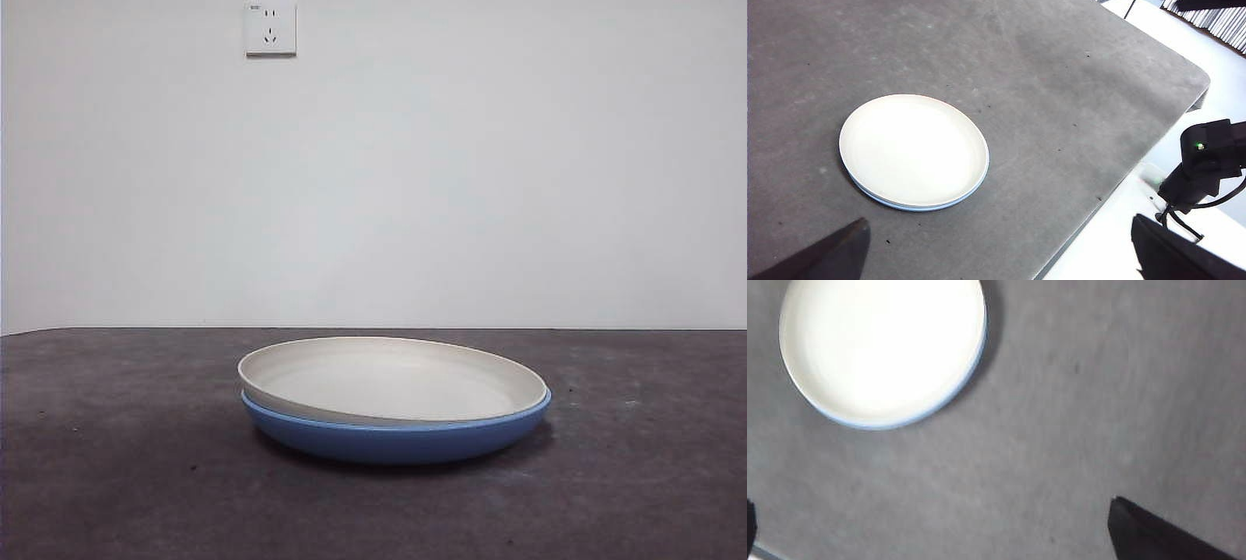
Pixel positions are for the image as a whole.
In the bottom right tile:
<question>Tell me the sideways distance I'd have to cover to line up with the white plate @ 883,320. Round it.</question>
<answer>Left by 5cm.</answer>
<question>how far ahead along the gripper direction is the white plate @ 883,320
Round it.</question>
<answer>37cm.</answer>
